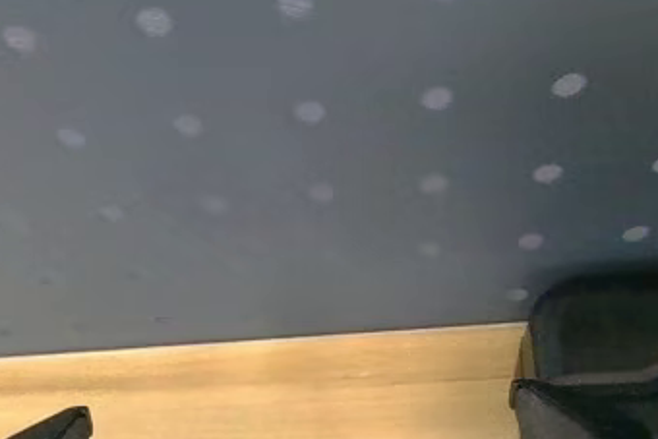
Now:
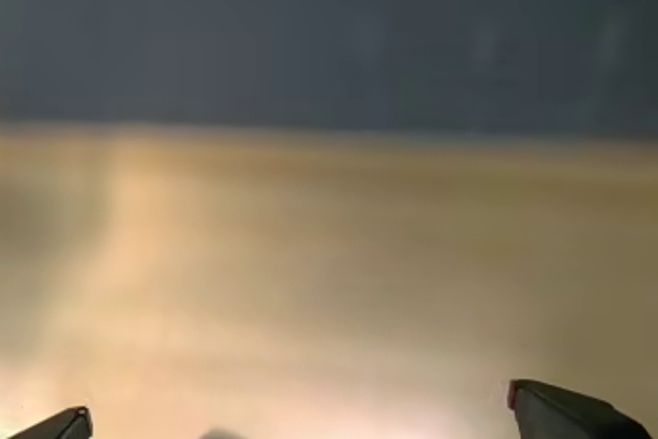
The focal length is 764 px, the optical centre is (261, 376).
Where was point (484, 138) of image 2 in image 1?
[59, 318]
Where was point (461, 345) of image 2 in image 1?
out of view
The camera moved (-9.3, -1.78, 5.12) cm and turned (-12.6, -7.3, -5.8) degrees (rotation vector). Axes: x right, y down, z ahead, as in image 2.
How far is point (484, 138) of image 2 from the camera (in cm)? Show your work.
Same point in image 1: (59, 318)
Lens distortion: small
With the camera's turn undone = (59, 318) rotated by (12.6, 7.3, 5.8) degrees = (170, 131)
Disparity in x = 170 - 484 = -314 px
Pixels from centre = 170 - 261 = -91 px
Depth = (focal length * move right - pixels from centre * move ahead) / disparity = (764 * (-9.3) - (-91) * 5.12) / (-314) = (-7105.2 - (-465.92)) / (-314) = -6639.28 / (-314) = 21.1 cm
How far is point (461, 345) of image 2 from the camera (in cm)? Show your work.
Same point in image 1: out of view, so can't triangulate
Depth ~ 19.2 cm
